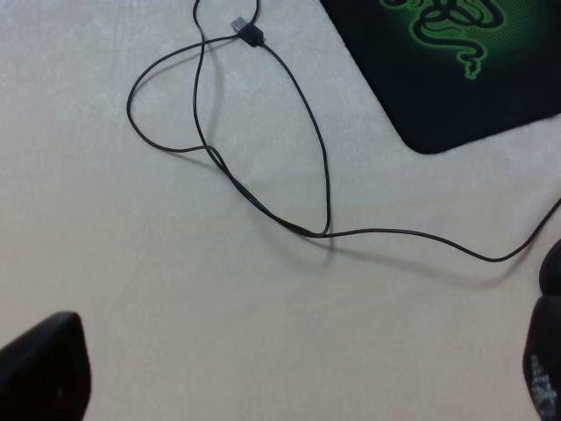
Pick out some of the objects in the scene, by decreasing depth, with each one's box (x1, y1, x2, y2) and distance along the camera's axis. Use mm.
1. black usb cable: [126, 0, 561, 262], 471 mm
2. black green mouse pad: [322, 0, 561, 153], 450 mm

